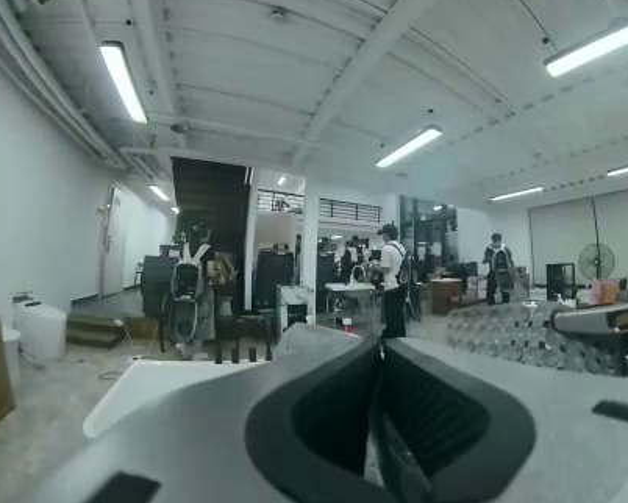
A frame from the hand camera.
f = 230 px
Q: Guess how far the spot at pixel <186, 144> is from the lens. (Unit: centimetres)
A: around 315.8 centimetres
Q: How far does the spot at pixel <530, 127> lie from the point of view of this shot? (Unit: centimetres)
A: around 187.7 centimetres
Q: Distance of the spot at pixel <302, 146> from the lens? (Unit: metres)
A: around 3.127 metres
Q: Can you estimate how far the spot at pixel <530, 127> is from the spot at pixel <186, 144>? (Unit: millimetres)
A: around 4716 millimetres
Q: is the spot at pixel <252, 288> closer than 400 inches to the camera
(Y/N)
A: Y
